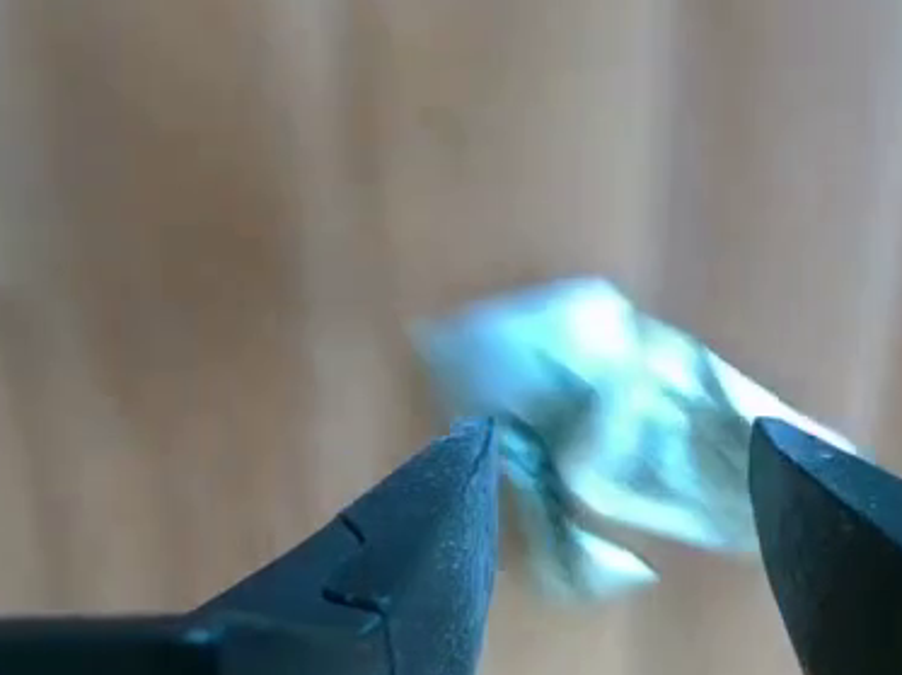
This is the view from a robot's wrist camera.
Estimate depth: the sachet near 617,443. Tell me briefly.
It's 0.137m away.
